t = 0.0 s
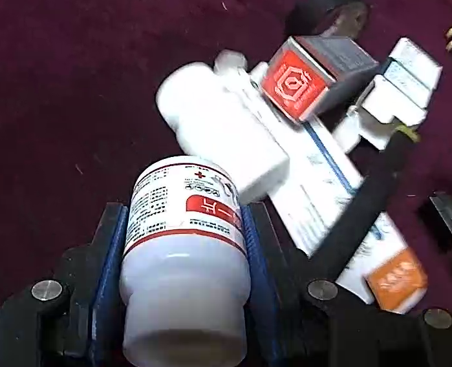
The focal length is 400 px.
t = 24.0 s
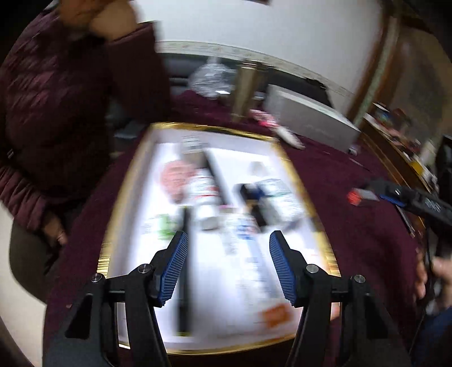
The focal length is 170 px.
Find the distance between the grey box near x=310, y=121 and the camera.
Approximately 425 mm
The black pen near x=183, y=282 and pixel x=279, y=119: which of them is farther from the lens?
Pixel x=279, y=119
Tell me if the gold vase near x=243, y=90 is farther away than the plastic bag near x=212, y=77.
No
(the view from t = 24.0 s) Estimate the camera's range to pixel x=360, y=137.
Approximately 1163 mm
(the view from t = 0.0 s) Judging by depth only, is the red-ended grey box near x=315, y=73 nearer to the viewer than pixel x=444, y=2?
Yes
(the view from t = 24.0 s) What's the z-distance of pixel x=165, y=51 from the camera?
Approximately 1140 mm
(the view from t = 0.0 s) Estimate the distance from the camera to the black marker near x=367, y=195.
Approximately 155 mm
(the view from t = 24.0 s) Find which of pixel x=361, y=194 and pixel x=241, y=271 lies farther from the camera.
Pixel x=361, y=194
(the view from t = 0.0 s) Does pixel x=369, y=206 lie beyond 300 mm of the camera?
No
